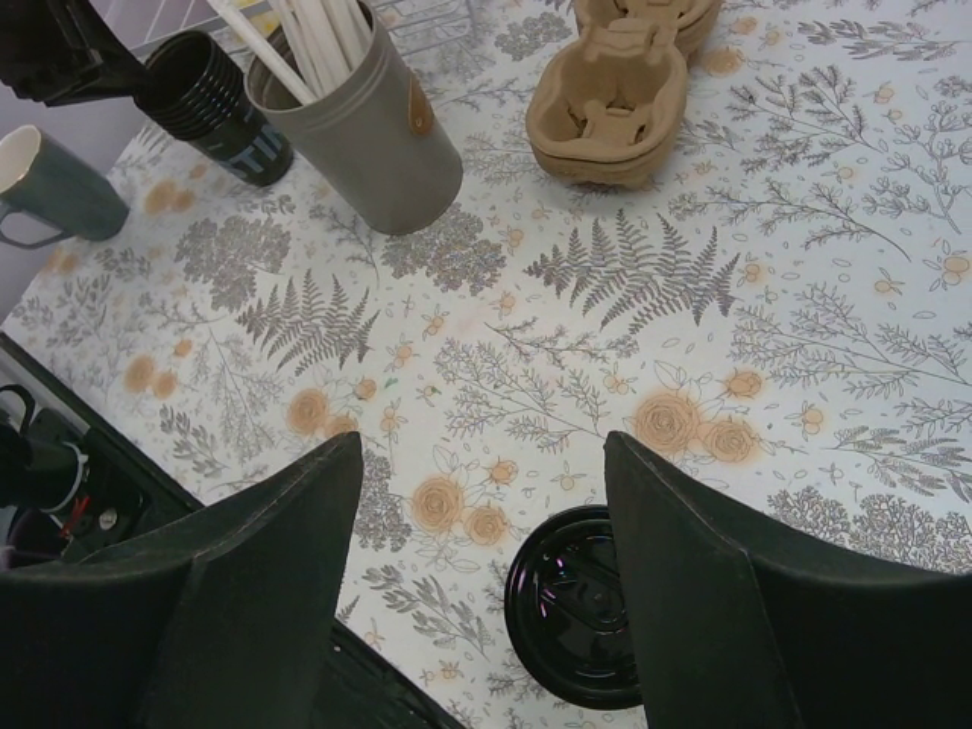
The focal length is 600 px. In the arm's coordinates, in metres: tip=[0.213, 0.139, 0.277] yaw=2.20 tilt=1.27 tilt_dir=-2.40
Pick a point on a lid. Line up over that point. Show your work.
Lid: at (565, 603)
Going straight down, the gripper lands at: (599, 526)
Error right in the picture: about -0.020 m
Error up in the picture: about -0.034 m
Picture right, in the arm's axes = (cos(yaw), sin(yaw)) = (cos(2.20), sin(2.20)) = (-0.589, 0.808)
Picture up, in the arm's axes = (-sin(yaw), cos(yaw)) = (-0.808, -0.589)
Move = error right * picture right + error up * picture up = -0.020 * (-0.589, 0.808) + (-0.034) * (-0.808, -0.589) = (0.039, 0.004) m
Target = tip + move = (0.213, 0.139) + (0.039, 0.004) = (0.252, 0.143) m
Distance to move = sqrt(0.039^2 + 0.004^2) = 0.039 m
Lined up before the move (within 0.02 m)? 0.039 >= 0.02, so no
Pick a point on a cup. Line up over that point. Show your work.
Cup: at (372, 135)
Going straight down, the gripper lands at: (599, 526)
Error right in the picture: about -0.142 m
Error up in the picture: about 0.279 m
Picture right, in the arm's axes = (cos(yaw), sin(yaw)) = (cos(2.20), sin(2.20)) = (-0.589, 0.808)
Picture up, in the arm's axes = (-sin(yaw), cos(yaw)) = (-0.808, -0.589)
Move = error right * picture right + error up * picture up = -0.142 * (-0.589, 0.808) + 0.279 * (-0.808, -0.589) = (-0.142, -0.279) m
Target = tip + move = (0.213, 0.139) + (-0.142, -0.279) = (0.071, -0.140) m
Distance to move = sqrt((-0.142)^2 + (-0.279)^2) = 0.313 m
Lined up before the move (within 0.02 m)? 0.313 >= 0.02, so no
